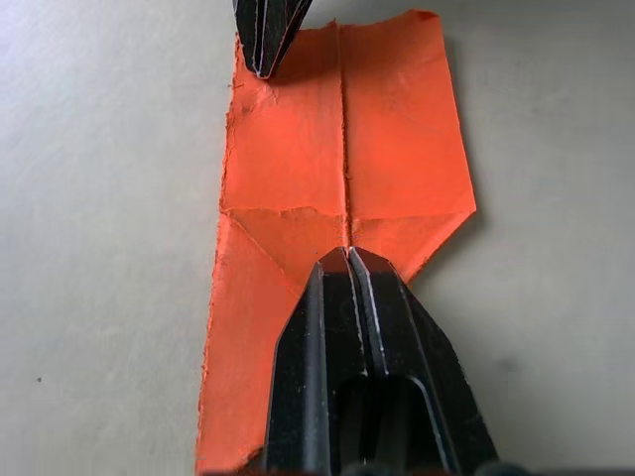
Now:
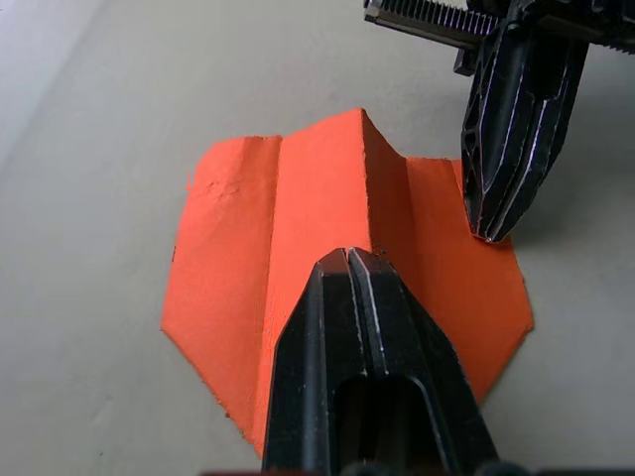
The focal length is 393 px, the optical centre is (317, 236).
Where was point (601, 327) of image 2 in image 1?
[510, 164]
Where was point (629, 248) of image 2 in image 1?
[567, 77]
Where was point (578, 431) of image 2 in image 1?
[455, 271]
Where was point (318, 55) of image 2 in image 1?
out of view
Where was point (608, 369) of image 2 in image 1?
[507, 207]
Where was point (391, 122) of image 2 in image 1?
out of view
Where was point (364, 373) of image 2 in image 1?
on the gripper
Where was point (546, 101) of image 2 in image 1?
out of view
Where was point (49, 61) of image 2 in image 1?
out of view
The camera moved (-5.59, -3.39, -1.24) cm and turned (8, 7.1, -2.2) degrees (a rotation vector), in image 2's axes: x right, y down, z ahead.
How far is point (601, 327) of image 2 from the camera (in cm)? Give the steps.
Match in image 1: (510, 164)
Lens distortion: small
With the camera's turn undone = (510, 164) rotated by (-8, -7.1, 2.2) degrees = (452, 228)
Shift in x = 452 - 601 = -149 px
Pixels from centre = 452 - 317 = 135 px
Depth = (focal length × move right - pixels from centre × move ahead) / shift = (393 × (-5.59) - 135 × (-1.24)) / (-149) = (-2196.87 - (-167.4)) / (-149) = -2029.47 / (-149) = 13.6 cm
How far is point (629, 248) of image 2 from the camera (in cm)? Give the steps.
Match in image 1: (567, 77)
Lens distortion: too large to triangulate
Depth by eye ≈ 14.8 cm
